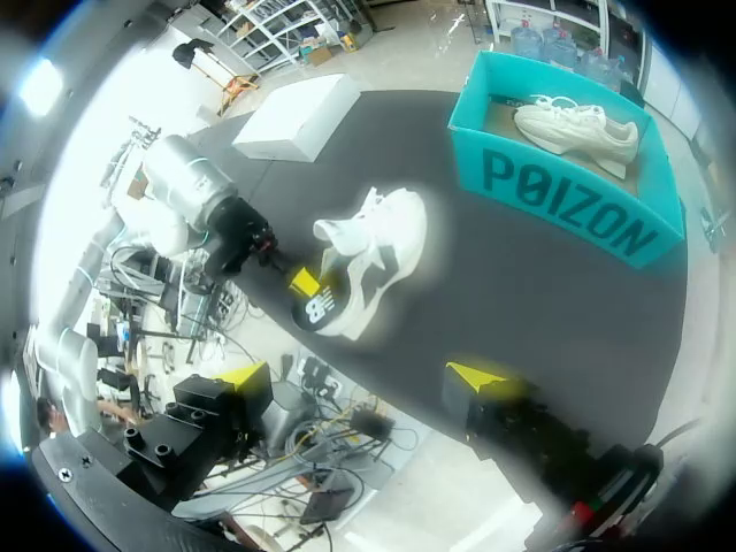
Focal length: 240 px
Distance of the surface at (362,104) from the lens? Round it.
~58 centimetres
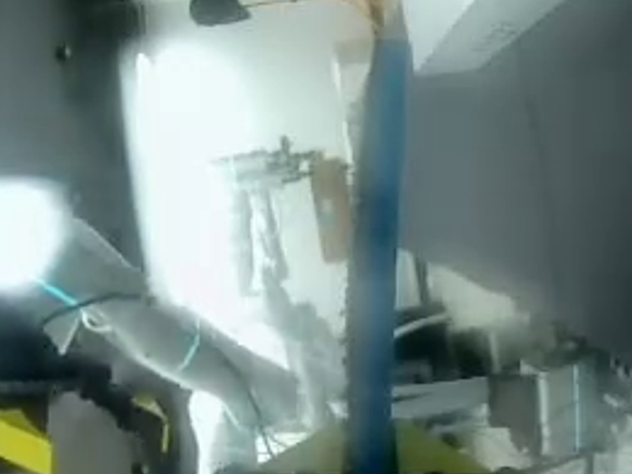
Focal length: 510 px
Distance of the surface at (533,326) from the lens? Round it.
~223 centimetres
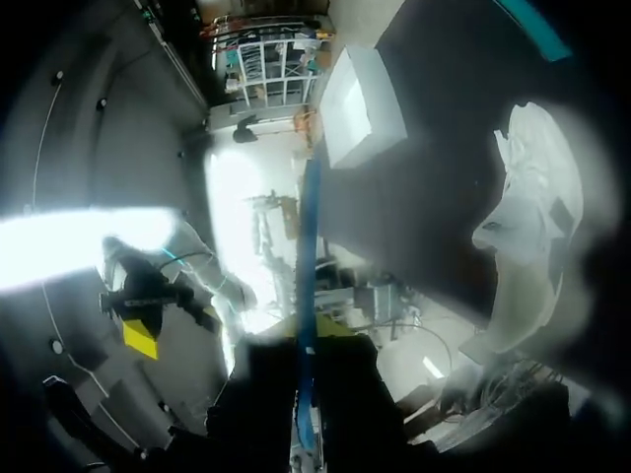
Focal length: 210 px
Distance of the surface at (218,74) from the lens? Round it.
~340 centimetres
